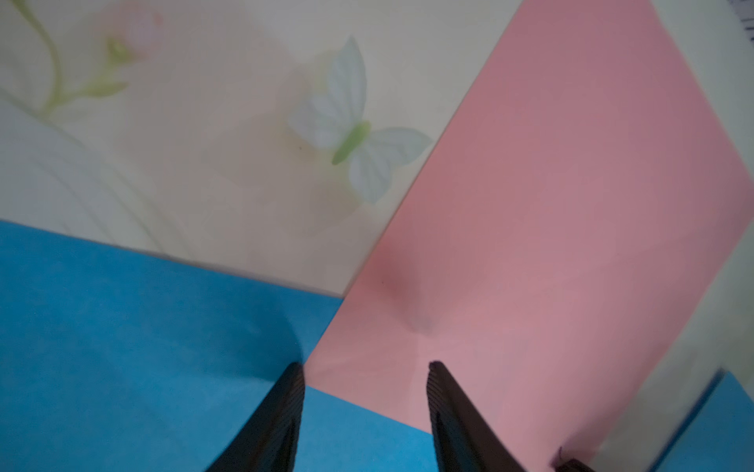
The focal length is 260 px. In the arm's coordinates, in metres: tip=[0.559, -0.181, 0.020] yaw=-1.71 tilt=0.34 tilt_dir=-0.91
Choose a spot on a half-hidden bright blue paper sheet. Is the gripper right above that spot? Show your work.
Half-hidden bright blue paper sheet: pixel (147, 349)
Where the gripper would land: (363, 357)
Offset right in the image: about -0.070 m
Offset up in the image: about 0.016 m
Image right, in the arm's axes = (cos(yaw), sin(yaw)) = (cos(-1.71), sin(-1.71)) = (-0.139, -0.990)
Image up, in the arm's axes = (-sin(yaw), cos(yaw)) = (0.990, -0.139)
Move = offset right * image right + offset up * image up = -0.070 * (-0.139, -0.990) + 0.016 * (0.990, -0.139) = (0.026, 0.067) m
New position = tip + move = (0.559, -0.181) + (0.026, 0.067) = (0.585, -0.114) m
Distance to move = sqrt(0.026^2 + 0.067^2) = 0.072 m
Lined up (within 0.02 m)? 0.072 >= 0.02, so no
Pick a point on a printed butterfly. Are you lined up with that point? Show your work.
Printed butterfly: pixel (328, 120)
Where the gripper would land: (363, 357)
Offset right in the image: about -0.011 m
Offset up in the image: about 0.083 m
Image right, in the arm's axes = (cos(yaw), sin(yaw)) = (cos(-1.71), sin(-1.71)) = (-0.139, -0.990)
Image up, in the arm's axes = (-sin(yaw), cos(yaw)) = (0.990, -0.139)
Move = offset right * image right + offset up * image up = -0.011 * (-0.139, -0.990) + 0.083 * (0.990, -0.139) = (0.084, -0.001) m
New position = tip + move = (0.559, -0.181) + (0.084, -0.001) = (0.643, -0.182) m
Distance to move = sqrt(0.084^2 + (-0.001)^2) = 0.084 m
Lined up (within 0.02 m)? 0.084 >= 0.02, so no
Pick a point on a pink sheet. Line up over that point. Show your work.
Pink sheet: pixel (571, 218)
Where the gripper would land: (363, 357)
Offset right in the image: about 0.097 m
Offset up in the image: about 0.048 m
Image right, in the arm's axes = (cos(yaw), sin(yaw)) = (cos(-1.71), sin(-1.71)) = (-0.139, -0.990)
Image up, in the arm's axes = (-sin(yaw), cos(yaw)) = (0.990, -0.139)
Move = offset right * image right + offset up * image up = 0.097 * (-0.139, -0.990) + 0.048 * (0.990, -0.139) = (0.034, -0.103) m
New position = tip + move = (0.559, -0.181) + (0.034, -0.103) = (0.593, -0.284) m
Distance to move = sqrt(0.034^2 + (-0.103)^2) = 0.108 m
Lined up before moving (within 0.02 m)? 0.108 >= 0.02, so no
